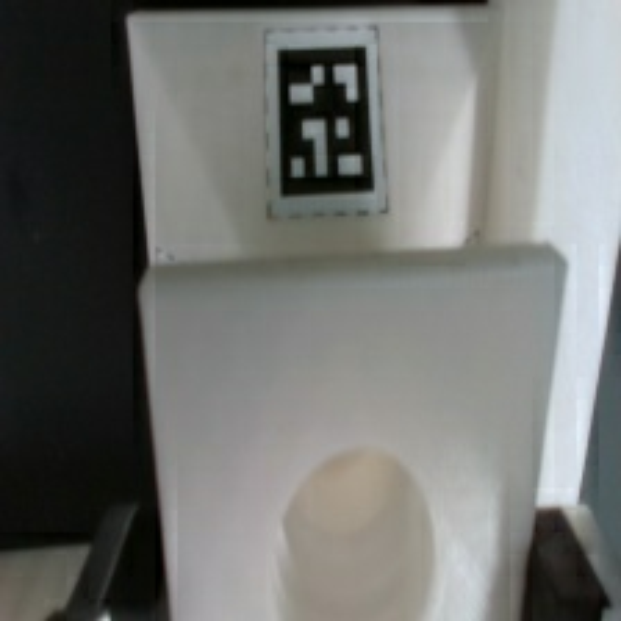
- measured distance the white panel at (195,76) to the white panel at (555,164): 3 in
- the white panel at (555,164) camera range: 4 in
